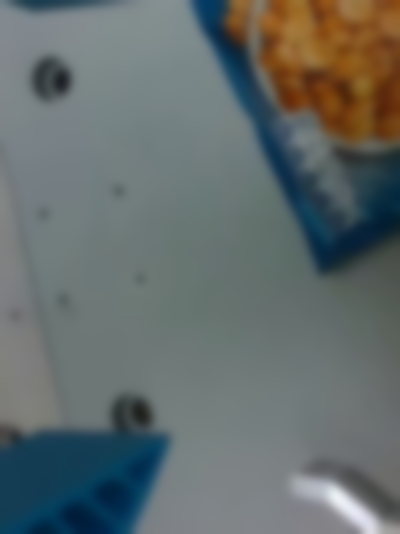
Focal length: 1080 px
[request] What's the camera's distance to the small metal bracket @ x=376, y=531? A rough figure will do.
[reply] Roughly 15 inches
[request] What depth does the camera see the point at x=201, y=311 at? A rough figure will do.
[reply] Roughly 17 inches
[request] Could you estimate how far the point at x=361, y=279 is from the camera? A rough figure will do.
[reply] Roughly 16 inches
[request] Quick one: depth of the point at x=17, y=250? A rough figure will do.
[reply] Roughly 18 inches
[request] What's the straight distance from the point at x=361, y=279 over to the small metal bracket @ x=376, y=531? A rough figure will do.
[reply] Roughly 3 inches
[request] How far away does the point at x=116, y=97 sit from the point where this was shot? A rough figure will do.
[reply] Roughly 17 inches
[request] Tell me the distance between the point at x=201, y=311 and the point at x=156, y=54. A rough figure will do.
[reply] Roughly 4 inches
